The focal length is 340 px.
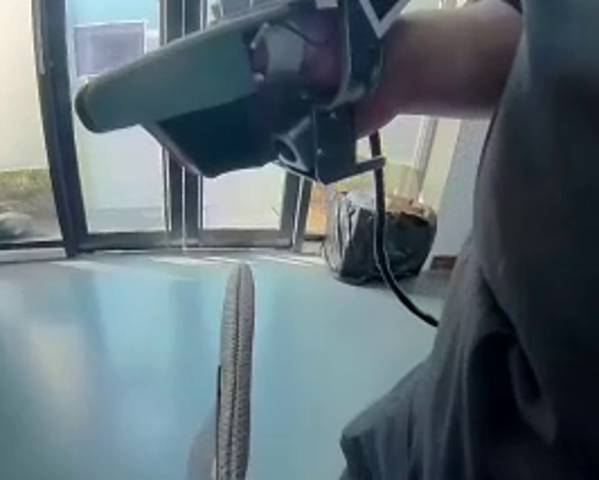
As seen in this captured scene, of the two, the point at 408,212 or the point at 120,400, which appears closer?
the point at 120,400

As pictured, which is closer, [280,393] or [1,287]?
[280,393]

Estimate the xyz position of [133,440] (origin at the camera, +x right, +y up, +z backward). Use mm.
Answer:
(-565, -693, -944)

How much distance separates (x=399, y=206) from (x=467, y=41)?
2.146m

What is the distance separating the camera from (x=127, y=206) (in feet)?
6.965

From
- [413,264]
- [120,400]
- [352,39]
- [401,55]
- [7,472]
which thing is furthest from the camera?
[413,264]

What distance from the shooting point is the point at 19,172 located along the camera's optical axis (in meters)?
1.788

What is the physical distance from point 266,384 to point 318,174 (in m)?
1.319

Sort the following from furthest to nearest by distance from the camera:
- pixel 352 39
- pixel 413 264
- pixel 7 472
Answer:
pixel 413 264 → pixel 7 472 → pixel 352 39

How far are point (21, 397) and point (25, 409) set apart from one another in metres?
0.073

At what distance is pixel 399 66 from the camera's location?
22.1 centimetres

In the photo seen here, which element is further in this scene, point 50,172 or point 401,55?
point 50,172

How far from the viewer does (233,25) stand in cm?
14.4

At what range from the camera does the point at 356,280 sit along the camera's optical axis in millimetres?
2275

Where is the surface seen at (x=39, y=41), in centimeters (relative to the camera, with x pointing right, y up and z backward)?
(-138.8, 124.0, -152.9)

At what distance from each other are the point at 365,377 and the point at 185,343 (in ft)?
2.854

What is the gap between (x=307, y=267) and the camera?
238.2 cm

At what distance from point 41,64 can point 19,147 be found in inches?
21.75

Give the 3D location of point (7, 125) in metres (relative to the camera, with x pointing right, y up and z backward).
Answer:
(-1.748, 0.833, -1.655)

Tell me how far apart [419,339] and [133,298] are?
1.630m

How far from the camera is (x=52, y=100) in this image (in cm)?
167.6

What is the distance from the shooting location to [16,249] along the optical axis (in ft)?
6.215

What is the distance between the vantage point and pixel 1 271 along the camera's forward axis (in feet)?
5.674
